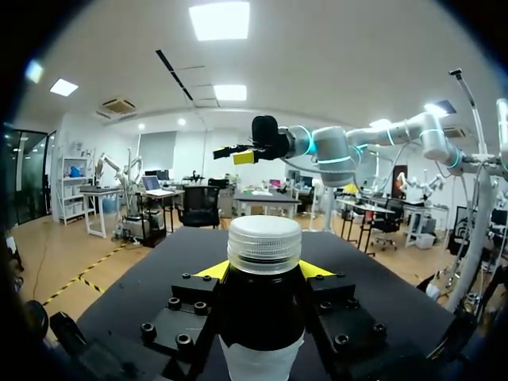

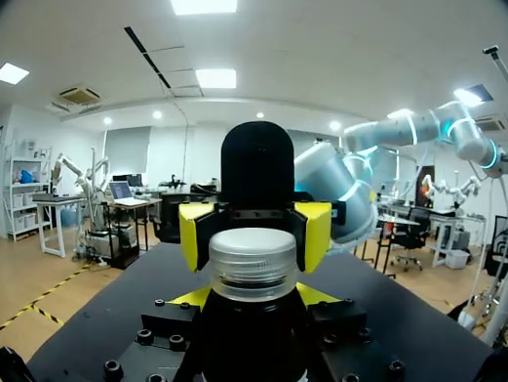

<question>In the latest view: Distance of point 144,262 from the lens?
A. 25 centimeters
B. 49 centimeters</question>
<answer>B</answer>
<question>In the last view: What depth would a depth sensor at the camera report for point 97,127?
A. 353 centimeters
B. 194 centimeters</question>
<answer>A</answer>
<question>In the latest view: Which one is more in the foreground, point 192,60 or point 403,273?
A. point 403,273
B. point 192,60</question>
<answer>B</answer>
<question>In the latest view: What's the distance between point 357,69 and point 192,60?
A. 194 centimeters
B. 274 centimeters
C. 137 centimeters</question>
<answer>A</answer>
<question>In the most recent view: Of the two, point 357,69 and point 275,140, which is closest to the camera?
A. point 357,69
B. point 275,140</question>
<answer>B</answer>
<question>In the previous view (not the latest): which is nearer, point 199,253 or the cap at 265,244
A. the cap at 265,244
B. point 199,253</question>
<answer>A</answer>
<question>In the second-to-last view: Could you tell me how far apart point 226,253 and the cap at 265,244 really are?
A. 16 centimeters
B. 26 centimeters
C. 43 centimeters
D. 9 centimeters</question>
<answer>C</answer>
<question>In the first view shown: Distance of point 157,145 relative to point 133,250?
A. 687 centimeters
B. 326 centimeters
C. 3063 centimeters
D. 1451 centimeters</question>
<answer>B</answer>
